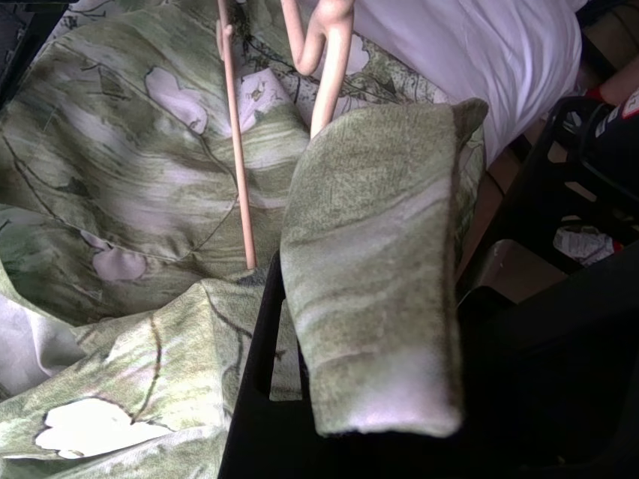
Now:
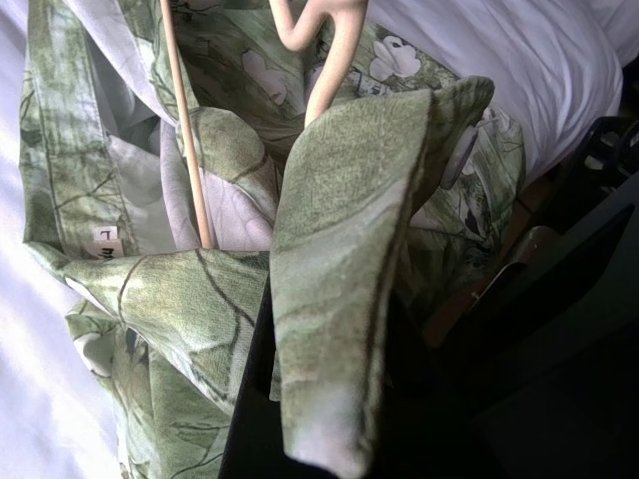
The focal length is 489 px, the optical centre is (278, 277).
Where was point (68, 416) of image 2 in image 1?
out of view
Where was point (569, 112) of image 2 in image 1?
[529, 91]
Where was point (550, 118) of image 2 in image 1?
[509, 102]
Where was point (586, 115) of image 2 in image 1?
[545, 91]
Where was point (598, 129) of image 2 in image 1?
[560, 112]
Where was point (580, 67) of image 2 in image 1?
[540, 38]
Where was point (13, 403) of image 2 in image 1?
out of view
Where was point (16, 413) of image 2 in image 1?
out of view
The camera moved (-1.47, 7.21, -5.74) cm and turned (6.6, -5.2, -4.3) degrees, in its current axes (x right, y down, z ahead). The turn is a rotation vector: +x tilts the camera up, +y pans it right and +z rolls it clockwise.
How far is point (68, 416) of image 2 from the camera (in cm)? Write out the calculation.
In image 1: out of view, so can't triangulate
Depth by eye ≈ 27.1 cm
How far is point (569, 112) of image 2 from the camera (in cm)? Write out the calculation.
In image 1: (529, 91)
Lens distortion: small
Corrected for the turn = (529, 91) rotated by (-6.6, 5.2, 4.3) degrees = (589, 166)
Parallax in y = 166 - 112 = 54 px
Pixels from centre = 166 - 277 = -111 px
Depth = (focal length × move down - pixels from centre × move ahead) / parallax = (489 × 7.21 - (-111) × (-5.74)) / 54 = (3525.69 - 637.14) / 54 = 2888.55 / 54 = 53.5 cm
